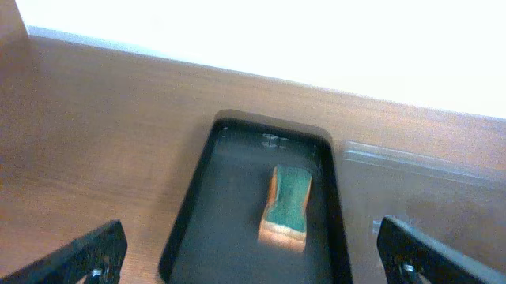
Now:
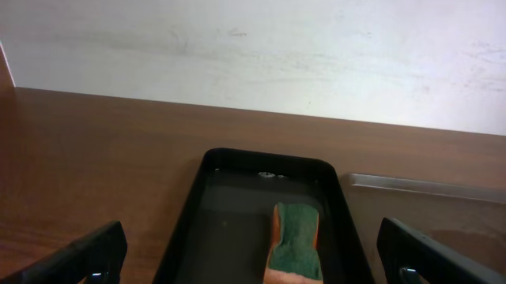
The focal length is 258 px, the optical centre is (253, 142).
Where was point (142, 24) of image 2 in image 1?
out of view
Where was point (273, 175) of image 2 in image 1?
[276, 137]
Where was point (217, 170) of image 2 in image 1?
[225, 128]
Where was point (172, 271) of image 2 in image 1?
[187, 216]
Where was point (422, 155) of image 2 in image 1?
[418, 126]
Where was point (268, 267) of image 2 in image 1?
[263, 219]
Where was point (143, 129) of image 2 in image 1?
[156, 83]
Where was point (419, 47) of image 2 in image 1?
[439, 15]
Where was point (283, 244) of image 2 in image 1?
[278, 201]
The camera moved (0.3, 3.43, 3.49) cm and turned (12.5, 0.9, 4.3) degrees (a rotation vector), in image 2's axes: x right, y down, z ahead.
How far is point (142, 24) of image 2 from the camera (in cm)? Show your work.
Same point in image 1: out of view, so can't triangulate
Depth ≈ 54.9 cm
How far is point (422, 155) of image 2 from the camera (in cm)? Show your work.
Same point in image 1: (418, 126)
Lens distortion: small
Corrected for the turn = (418, 126) rotated by (-12.5, -0.9, -4.3) degrees = (414, 170)
Disparity in y = 170 - 155 = 15 px
Pixels from centre = 170 - 142 = 28 px
Depth = (focal length * move down - pixels from centre * move ahead) / disparity = (258 * 3.43 - 28 * 3.49) / 15 = (884.94 - 97.72) / 15 = 787.22 / 15 = 52.5 cm
